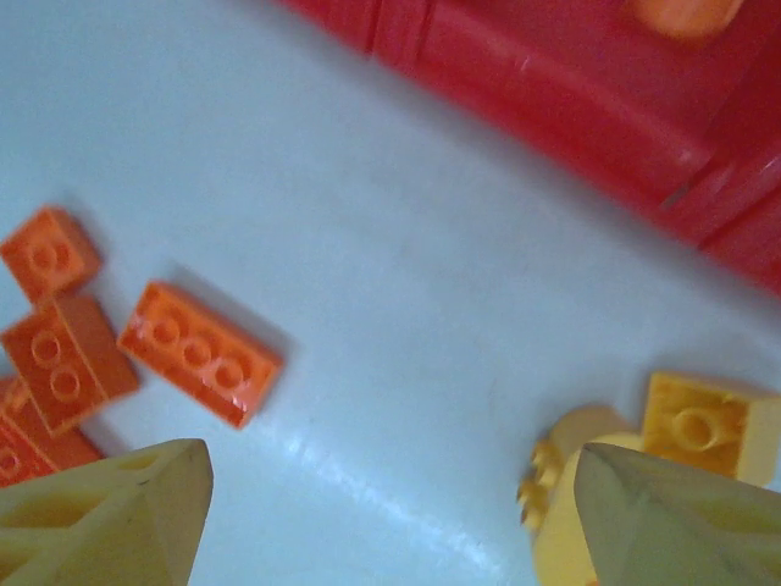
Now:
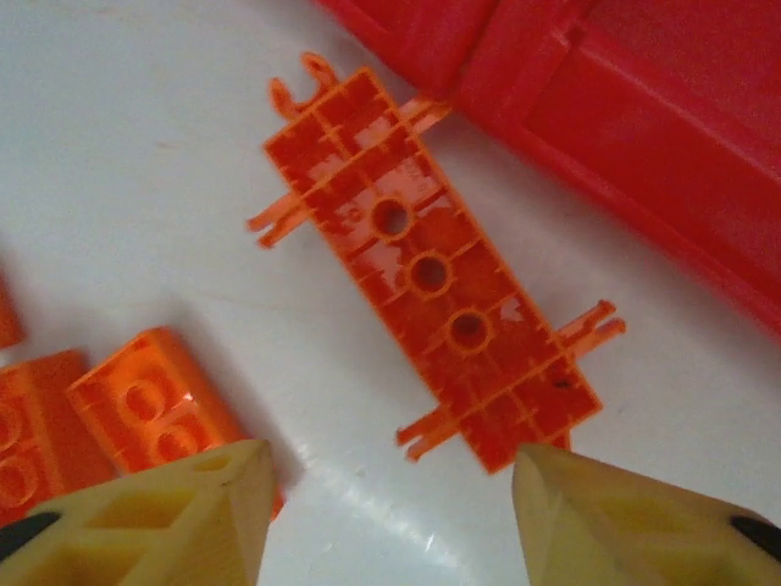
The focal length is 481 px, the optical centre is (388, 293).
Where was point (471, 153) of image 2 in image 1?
[402, 99]
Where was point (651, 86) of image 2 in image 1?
[480, 22]
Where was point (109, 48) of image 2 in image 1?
[146, 55]
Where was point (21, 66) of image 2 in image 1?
[86, 75]
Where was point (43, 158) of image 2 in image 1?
[103, 137]
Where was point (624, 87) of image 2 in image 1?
[464, 25]
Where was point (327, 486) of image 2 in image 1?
[321, 356]
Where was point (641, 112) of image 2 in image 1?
[478, 40]
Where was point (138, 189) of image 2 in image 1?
[171, 152]
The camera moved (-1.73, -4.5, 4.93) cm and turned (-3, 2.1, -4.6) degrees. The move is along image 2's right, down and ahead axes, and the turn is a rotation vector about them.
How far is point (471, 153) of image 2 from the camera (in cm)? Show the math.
Same point in image 1: (402, 99)
Lens distortion: small
Corrected for the turn = (402, 99) rotated by (3, -2.1, 4.6) degrees = (401, 70)
Shift in y = 70 - 153 = -83 px
Pixels from centre = 70 - 293 = -223 px
Depth = (focal length · move down - pixels from centre · move ahead) / shift = (481 · (-4.5) - (-223) · 4.93) / (-83) = (-2164.5 - (-1099.39)) / (-83) = -1065.11 / (-83) = 12.8 cm
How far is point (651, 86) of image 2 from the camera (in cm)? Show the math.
Same point in image 1: (480, 22)
Lens distortion: small
Corrected for the turn = (480, 22) rotated by (3, -2.1, 4.6) degrees = (487, -2)
Shift in x = 487 - 651 = -164 px
Pixels from centre = 487 - 388 = 99 px
Depth = (focal length · move right - pixels from centre · move ahead) / shift = (481 · (-1.73) - 99 · 4.93) / (-164) = (-832.13 - 488.07) / (-164) = -1320.2 / (-164) = 8.1 cm
